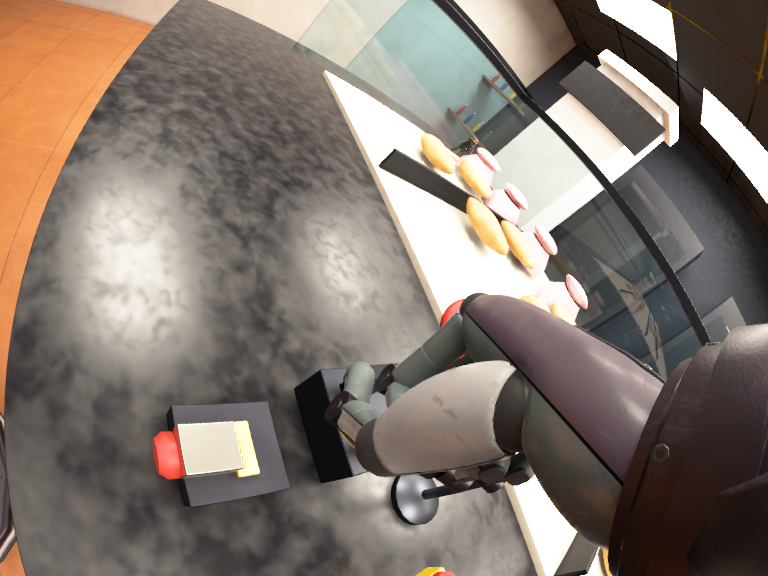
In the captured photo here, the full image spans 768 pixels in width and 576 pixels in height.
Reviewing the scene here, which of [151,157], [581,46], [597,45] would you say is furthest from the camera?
[581,46]

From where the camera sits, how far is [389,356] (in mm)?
583

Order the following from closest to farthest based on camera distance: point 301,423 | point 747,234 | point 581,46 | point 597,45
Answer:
point 301,423 < point 747,234 < point 597,45 < point 581,46

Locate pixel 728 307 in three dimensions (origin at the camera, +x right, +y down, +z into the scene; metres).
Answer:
(3.590, 0.203, 2.204)

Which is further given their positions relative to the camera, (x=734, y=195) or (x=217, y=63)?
(x=734, y=195)

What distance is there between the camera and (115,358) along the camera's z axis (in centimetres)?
27.5

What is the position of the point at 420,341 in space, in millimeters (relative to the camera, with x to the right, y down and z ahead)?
(73, 108, 671)

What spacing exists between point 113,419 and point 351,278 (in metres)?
0.468

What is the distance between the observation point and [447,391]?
85 mm

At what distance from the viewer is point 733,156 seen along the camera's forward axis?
6.754 ft

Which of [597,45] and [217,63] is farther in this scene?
[597,45]

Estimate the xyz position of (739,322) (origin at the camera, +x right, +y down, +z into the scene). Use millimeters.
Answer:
(3682, 357, 2089)

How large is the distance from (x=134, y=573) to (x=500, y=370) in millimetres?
360

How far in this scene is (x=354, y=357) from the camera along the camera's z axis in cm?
52.6

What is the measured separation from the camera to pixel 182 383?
0.319 metres

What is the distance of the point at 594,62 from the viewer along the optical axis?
12.710 ft

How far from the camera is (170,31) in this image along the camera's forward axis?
0.687 metres

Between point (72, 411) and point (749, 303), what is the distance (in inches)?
201.88

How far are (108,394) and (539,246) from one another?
1621 millimetres

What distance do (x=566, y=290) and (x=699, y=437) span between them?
1.539 metres

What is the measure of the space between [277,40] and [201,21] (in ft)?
1.497

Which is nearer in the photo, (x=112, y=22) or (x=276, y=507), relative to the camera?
(x=276, y=507)

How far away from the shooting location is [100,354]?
26.4cm
